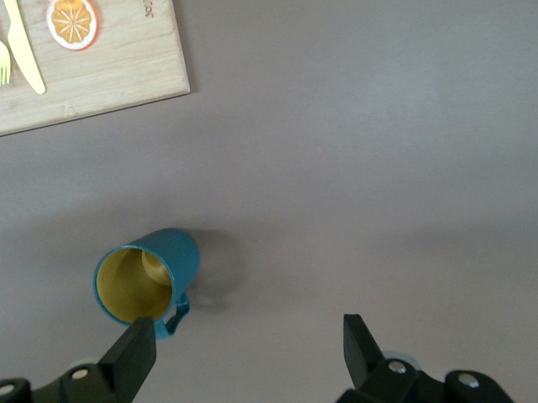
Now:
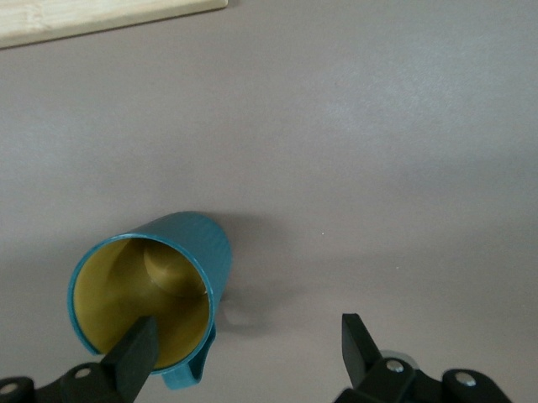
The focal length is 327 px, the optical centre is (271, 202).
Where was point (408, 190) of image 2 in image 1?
[316, 210]
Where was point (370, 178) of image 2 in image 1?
[289, 203]
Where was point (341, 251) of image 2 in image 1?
[273, 253]
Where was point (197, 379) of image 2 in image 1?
[171, 333]
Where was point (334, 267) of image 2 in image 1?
[268, 264]
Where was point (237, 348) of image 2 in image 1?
[206, 320]
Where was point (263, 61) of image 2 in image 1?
[214, 128]
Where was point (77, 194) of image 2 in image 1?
[97, 218]
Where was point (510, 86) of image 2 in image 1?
[381, 138]
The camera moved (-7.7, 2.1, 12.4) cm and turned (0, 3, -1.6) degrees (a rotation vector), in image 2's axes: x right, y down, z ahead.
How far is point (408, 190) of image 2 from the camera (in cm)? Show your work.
Same point in image 1: (316, 210)
Lens distortion: small
With the camera's turn undone = (316, 210) rotated by (0, -3, 1.6) degrees = (298, 211)
Shift in x = 298 − 408 = -110 px
Pixels from centre = 298 − 271 = 27 px
Depth = (focal length × move right − pixels from centre × move ahead) / shift = (327 × (-7.7) − 27 × 12.4) / (-110) = (-2517.9 − 334.8) / (-110) = -2852.7 / (-110) = 25.9 cm
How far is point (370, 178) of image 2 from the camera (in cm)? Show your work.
Same point in image 1: (289, 203)
Lens distortion: small
With the camera's turn undone = (289, 203) rotated by (0, -3, 1.6) degrees = (272, 203)
Shift in x = 272 − 370 = -98 px
Pixels from centre = 272 − 271 = 1 px
Depth = (focal length × move right − pixels from centre × move ahead) / shift = (327 × (-7.7) − 1 × 12.4) / (-98) = (-2517.9 − 12.4) / (-98) = -2530.3 / (-98) = 25.8 cm
